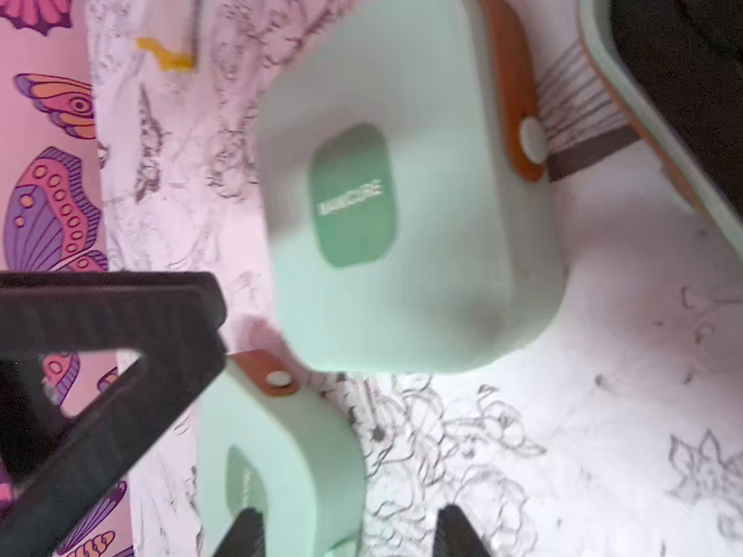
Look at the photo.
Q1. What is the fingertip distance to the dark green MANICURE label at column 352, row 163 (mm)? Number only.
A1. 99

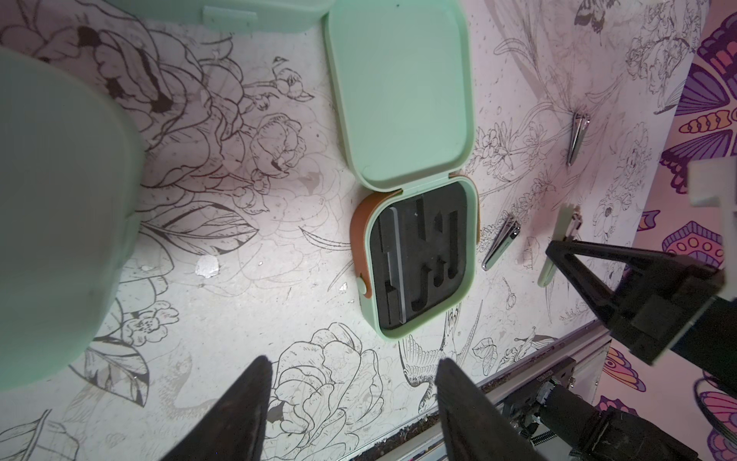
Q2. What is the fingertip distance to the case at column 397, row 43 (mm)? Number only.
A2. 171

